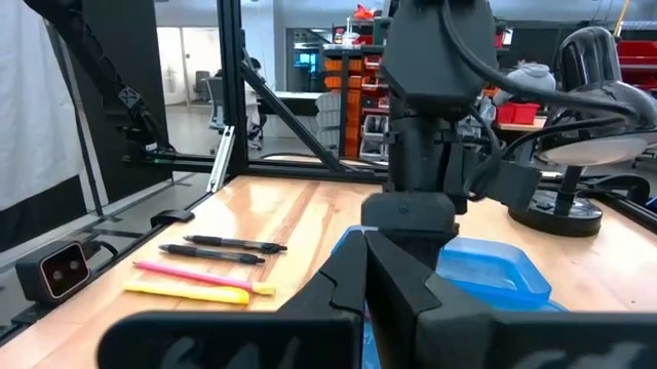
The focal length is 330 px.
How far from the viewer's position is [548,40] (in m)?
3.234

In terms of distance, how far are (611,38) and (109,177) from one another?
2.786 metres

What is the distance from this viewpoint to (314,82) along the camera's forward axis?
457.0 centimetres

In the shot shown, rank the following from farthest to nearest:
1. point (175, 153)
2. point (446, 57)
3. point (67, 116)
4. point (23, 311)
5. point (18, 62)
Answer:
point (67, 116) > point (18, 62) > point (175, 153) > point (23, 311) > point (446, 57)

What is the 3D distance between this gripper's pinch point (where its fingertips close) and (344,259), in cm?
2.9

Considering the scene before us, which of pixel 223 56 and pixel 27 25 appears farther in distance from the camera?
pixel 27 25

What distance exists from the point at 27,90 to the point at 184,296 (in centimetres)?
213.7

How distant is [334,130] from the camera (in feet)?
8.112

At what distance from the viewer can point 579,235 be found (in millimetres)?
480

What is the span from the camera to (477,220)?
527 millimetres

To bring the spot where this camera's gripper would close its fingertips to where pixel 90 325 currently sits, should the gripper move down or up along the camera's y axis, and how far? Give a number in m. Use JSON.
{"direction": "down", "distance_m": 0.107}

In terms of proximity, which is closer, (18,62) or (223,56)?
(223,56)

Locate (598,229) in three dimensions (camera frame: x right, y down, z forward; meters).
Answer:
(0.400, 0.065, 0.494)

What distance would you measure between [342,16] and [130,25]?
106.57 inches

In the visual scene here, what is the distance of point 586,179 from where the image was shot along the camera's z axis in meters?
0.657

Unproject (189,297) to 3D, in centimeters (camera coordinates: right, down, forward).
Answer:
(-14.2, 11.3, 33.4)

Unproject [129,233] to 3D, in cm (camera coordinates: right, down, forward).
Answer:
(-127.9, 30.5, 211.3)

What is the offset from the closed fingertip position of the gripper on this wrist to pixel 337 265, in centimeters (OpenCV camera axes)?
(-0.9, 0.0, -3.1)

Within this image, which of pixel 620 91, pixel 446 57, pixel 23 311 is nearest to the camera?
pixel 446 57

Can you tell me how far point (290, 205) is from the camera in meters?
0.567

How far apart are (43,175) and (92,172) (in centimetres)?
37.1

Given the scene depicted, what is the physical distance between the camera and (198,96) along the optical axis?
178.38 inches

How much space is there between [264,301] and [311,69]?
4538 mm

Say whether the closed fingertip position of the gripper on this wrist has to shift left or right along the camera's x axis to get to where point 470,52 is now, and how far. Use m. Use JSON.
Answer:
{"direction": "right", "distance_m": 0.068}

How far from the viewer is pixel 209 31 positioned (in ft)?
14.206

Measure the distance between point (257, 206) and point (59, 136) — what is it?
207.8cm
